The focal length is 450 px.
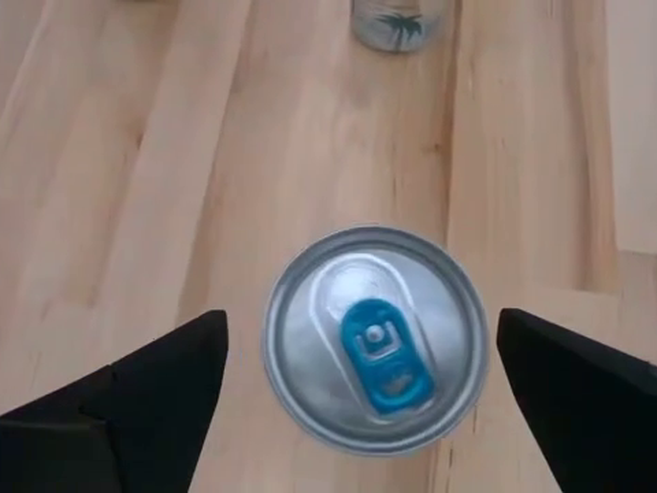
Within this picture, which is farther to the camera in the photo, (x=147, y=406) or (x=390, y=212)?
(x=390, y=212)

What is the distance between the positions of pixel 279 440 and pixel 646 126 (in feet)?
0.91

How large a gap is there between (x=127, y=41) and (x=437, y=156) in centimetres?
21.5

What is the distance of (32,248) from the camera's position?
249 millimetres

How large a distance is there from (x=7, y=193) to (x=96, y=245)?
6.7 centimetres

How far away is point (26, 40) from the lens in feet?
0.96

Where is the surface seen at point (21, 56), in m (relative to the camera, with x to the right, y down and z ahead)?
(-0.202, -0.125, 0.288)

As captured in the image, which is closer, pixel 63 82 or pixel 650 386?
pixel 650 386

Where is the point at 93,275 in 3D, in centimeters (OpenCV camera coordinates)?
(-13.0, 1.6, 24.3)

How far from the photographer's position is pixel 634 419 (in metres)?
0.07

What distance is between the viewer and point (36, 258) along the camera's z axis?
0.810ft

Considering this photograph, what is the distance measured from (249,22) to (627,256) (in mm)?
271

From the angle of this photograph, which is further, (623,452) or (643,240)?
(643,240)

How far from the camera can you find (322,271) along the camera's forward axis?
0.343ft

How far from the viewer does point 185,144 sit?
266 mm

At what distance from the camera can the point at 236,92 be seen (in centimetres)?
27.6

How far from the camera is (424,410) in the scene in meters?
0.10
